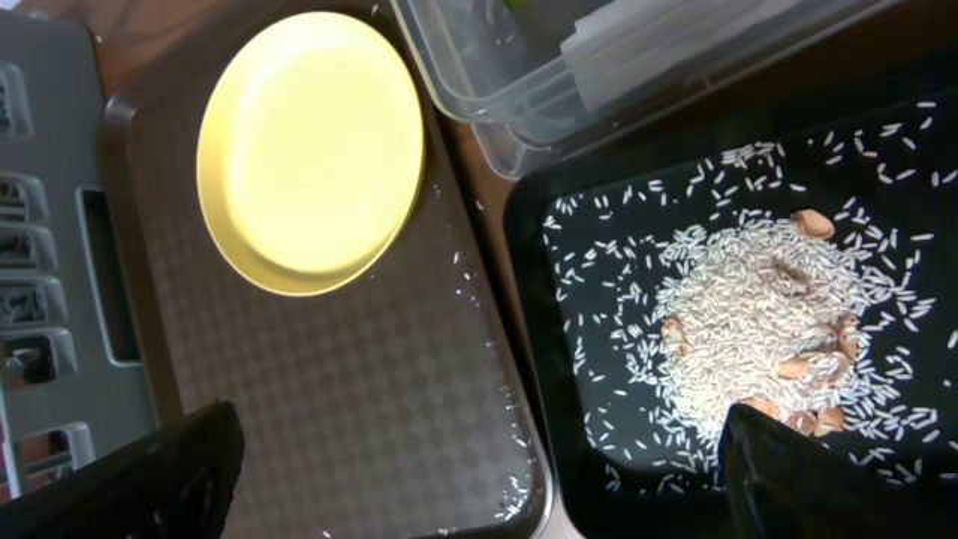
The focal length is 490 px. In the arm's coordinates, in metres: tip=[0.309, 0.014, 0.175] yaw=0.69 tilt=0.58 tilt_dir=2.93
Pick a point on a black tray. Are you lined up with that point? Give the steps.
Black tray: pixel (609, 514)
Going straight down, the gripper lands at: (602, 339)
Error right in the image ~ 0.005 m
Error up in the image ~ -0.091 m
Image right, in the arm's axes = (cos(yaw), sin(yaw)) = (cos(0.69), sin(0.69)) = (0.771, 0.637)
Image up, in the arm's axes = (-sin(yaw), cos(yaw)) = (-0.637, 0.771)
Move = error right * image right + error up * image up = 0.005 * (0.771, 0.637) + (-0.091) * (-0.637, 0.771) = (0.062, -0.067) m
New position = tip + move = (0.309, 0.014) + (0.062, -0.067) = (0.371, -0.053) m
Distance to move = sqrt(0.062**2 + (-0.067)**2) = 0.091 m
Lined up (within 0.02 m)? 0.091 >= 0.02, so no
